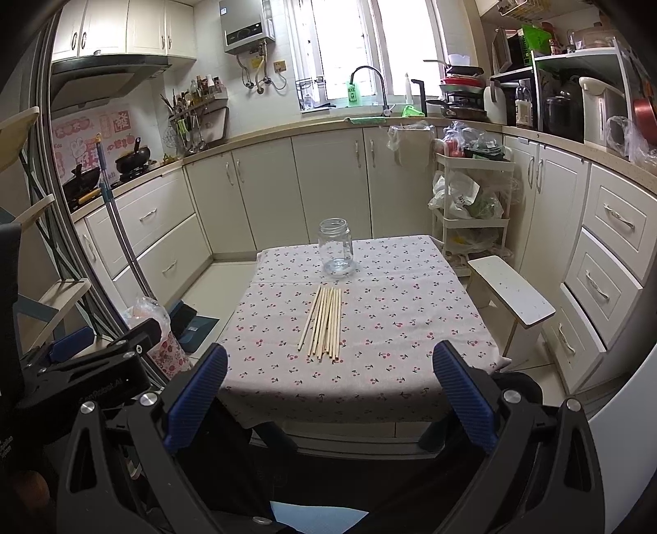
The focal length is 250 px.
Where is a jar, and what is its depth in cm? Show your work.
Pixel: (336, 249)
Opposite edges: (319, 248), (352, 243)
Size in the image = √((352 − 319)² + (248 − 243)²) = 33 px
True size ≈ 8.1 cm
Depth = focal length × true size / size in the image = 250 × 8.1 / 33 = 61.4 cm
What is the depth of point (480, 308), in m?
1.00
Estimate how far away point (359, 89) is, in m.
1.46
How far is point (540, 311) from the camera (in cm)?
60.1
